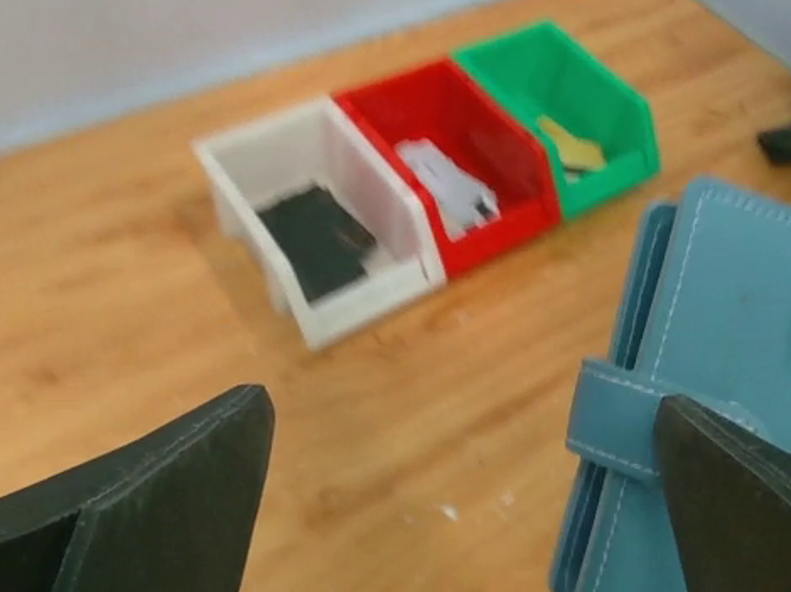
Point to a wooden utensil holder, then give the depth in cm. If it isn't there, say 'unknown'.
unknown

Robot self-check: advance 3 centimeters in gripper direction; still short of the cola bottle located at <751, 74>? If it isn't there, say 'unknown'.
unknown

Find any holder and give the pixel. If it isn't there, say 'unknown'.
<742, 356>

